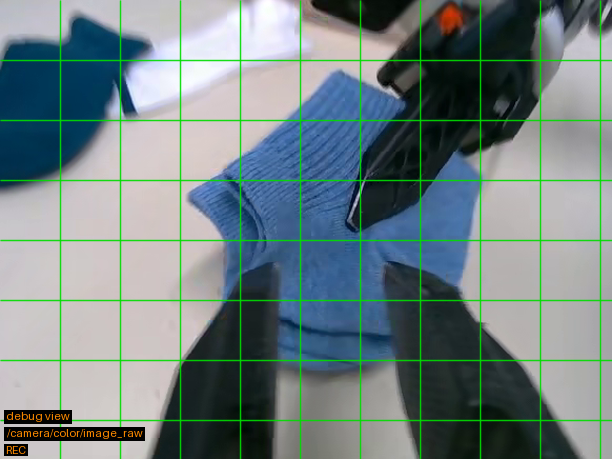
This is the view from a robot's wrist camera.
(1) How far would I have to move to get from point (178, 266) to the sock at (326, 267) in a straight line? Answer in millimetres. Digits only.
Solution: 78
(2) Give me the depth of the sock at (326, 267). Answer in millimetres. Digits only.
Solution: 152
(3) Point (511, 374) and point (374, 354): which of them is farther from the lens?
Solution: point (374, 354)
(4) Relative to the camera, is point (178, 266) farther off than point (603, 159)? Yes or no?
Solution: No
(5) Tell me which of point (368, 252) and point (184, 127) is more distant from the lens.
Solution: point (184, 127)
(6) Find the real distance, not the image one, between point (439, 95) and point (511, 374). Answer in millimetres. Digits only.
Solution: 132
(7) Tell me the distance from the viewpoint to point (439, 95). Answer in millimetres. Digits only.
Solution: 169
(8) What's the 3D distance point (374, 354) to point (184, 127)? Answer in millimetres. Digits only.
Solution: 195
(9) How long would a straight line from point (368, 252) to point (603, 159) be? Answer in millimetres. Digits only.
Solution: 224
